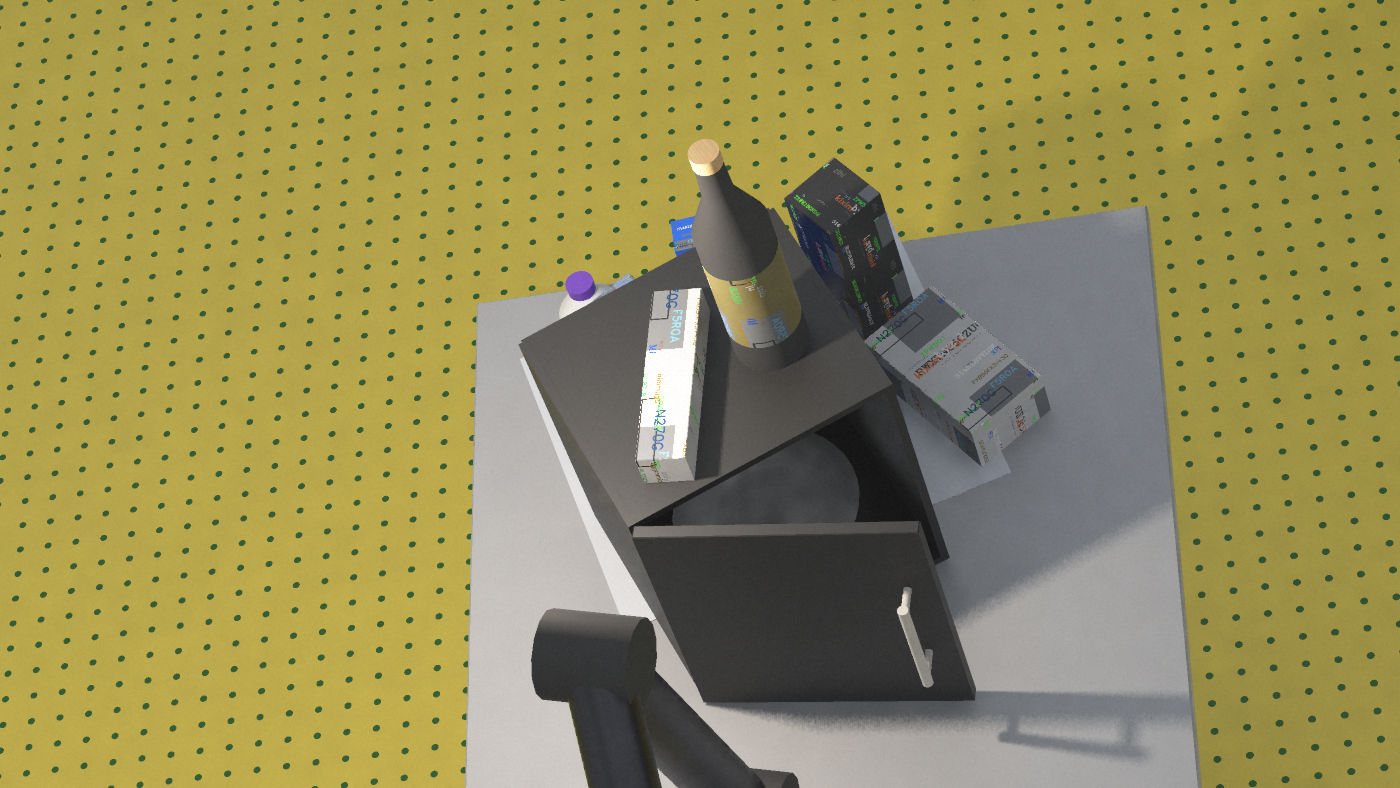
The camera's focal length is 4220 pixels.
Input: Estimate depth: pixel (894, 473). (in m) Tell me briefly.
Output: Looks like 4.31 m.
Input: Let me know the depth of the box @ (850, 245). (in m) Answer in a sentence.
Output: It's 4.37 m away.
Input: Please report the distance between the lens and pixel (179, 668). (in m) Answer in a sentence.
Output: Its depth is about 5.25 m.
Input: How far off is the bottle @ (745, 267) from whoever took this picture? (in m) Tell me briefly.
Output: Somewhere near 3.97 m.
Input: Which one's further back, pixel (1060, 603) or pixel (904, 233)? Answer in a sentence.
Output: The farther one is pixel (904, 233).
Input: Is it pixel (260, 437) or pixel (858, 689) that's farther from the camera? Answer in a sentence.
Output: The more distant is pixel (260, 437).
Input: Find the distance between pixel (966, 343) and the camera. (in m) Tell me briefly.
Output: Somewhere near 4.39 m.
